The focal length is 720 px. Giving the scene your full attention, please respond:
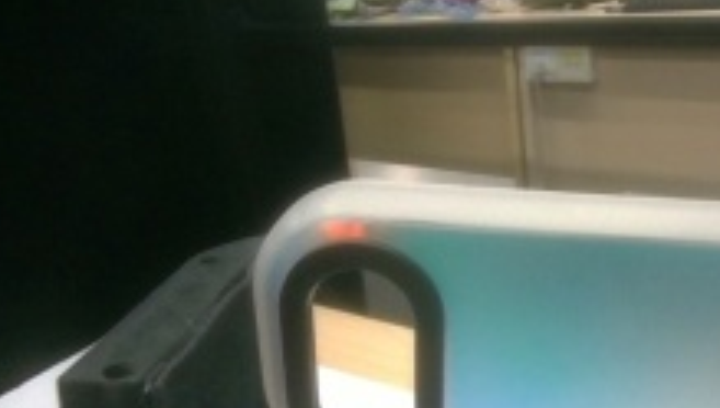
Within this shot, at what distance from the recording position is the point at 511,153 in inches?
71.72

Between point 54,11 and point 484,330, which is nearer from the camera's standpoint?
point 484,330

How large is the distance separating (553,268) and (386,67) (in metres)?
1.938

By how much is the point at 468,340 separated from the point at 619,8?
1618 mm

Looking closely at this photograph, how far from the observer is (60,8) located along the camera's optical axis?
1.403 metres

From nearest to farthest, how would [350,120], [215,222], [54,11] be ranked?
[54,11], [215,222], [350,120]

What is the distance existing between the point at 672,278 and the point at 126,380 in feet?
0.180

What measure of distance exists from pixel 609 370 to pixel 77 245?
1.458 metres

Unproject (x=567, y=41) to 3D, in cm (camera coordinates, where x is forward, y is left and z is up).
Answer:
(154.4, -46.0, 36.2)

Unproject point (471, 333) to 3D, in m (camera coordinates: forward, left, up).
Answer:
(0.077, -0.012, -0.014)

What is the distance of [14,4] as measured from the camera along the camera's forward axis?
1338 millimetres

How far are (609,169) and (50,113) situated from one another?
117.7 centimetres

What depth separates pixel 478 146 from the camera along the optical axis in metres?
1.879

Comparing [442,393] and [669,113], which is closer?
[442,393]

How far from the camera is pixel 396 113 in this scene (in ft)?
6.615

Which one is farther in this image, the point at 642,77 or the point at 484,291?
the point at 642,77

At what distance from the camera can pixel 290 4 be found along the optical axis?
4.749 ft

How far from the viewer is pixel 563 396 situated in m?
0.077

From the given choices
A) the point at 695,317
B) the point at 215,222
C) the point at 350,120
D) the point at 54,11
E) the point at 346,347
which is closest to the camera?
the point at 695,317

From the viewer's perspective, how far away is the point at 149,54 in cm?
155.0

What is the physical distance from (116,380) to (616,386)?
5.1 cm

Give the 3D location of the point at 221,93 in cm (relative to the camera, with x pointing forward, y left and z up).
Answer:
(156.2, 27.6, 22.7)

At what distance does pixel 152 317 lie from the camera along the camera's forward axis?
0.275 feet
